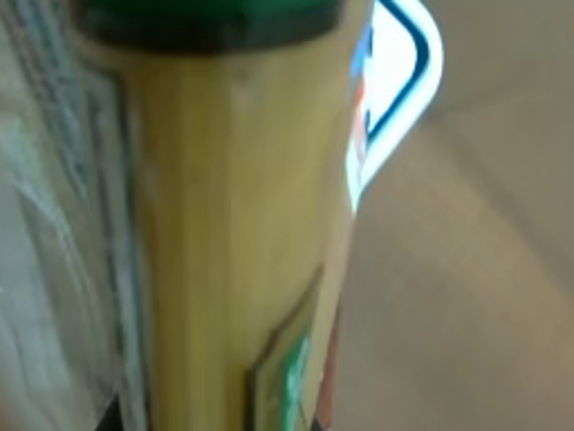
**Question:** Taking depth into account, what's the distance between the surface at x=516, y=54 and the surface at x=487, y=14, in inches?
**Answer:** I get 1.1 inches.

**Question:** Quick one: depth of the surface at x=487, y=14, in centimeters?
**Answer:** 36.2 centimeters from the camera.

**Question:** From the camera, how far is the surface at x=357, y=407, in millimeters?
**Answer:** Maybe 341 millimeters.

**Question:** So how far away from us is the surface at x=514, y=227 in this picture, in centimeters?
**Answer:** Approximately 42.0 centimeters.

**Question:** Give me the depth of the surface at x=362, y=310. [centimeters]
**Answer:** That's 35.0 centimeters.

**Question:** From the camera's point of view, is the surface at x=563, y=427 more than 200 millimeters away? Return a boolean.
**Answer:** true

